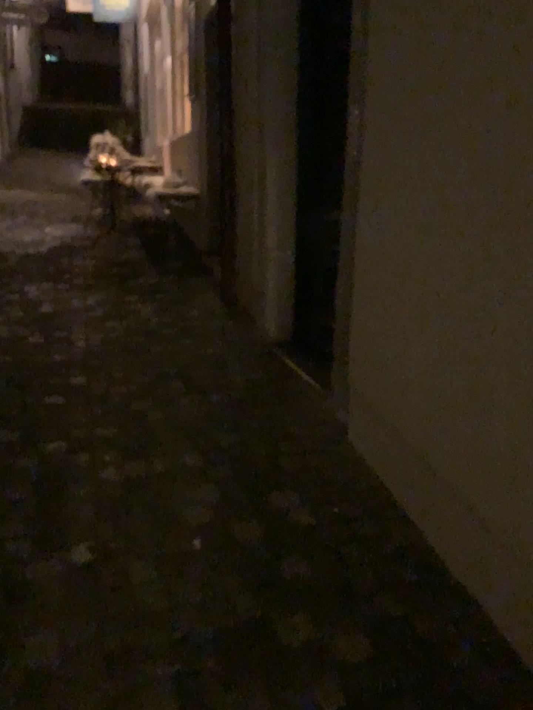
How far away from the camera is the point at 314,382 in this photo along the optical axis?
9.91 ft

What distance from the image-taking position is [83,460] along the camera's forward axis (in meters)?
2.35

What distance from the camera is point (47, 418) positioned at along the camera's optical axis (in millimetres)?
2637

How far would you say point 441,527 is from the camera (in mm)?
1837

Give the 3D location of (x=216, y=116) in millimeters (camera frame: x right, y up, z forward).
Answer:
(-350, 1656, 4305)

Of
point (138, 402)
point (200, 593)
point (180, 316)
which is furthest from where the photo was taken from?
point (180, 316)

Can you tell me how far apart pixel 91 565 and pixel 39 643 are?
30 cm

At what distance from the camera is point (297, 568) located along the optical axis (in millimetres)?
1815

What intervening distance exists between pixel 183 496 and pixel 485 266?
4.22 ft

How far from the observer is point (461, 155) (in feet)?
5.35

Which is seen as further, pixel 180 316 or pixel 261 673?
pixel 180 316

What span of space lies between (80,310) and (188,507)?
235cm

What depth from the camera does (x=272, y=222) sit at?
11.4 feet

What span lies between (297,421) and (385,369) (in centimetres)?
66

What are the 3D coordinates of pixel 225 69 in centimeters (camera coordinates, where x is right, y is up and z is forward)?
(-28, 192, 414)

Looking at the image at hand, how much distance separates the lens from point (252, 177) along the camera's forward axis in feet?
12.4

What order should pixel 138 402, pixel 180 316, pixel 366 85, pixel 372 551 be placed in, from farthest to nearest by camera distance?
pixel 180 316 > pixel 138 402 > pixel 366 85 > pixel 372 551

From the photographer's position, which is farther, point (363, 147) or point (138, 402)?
point (138, 402)

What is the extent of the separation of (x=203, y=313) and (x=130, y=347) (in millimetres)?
738

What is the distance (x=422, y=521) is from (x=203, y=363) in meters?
1.66

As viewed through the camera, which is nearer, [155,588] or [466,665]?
[466,665]

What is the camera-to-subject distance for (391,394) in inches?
83.0

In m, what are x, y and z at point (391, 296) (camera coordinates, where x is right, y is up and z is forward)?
(0.43, 0.17, 2.07)
